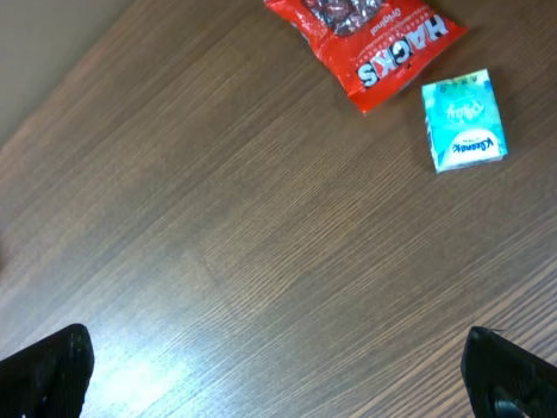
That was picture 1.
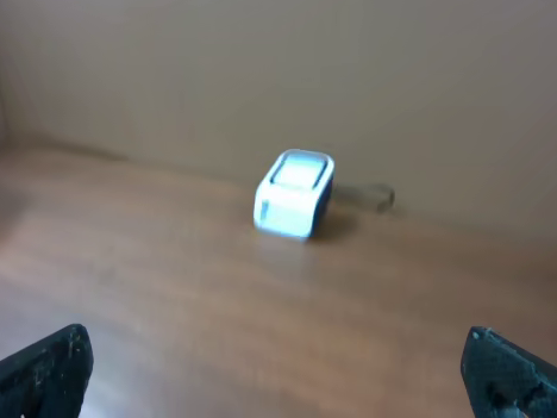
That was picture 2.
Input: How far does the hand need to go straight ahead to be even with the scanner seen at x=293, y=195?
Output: around 16.4 inches
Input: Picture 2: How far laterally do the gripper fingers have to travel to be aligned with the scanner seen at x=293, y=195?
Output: right by 0.8 inches
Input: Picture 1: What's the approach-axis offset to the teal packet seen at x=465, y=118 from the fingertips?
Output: around 9.6 inches
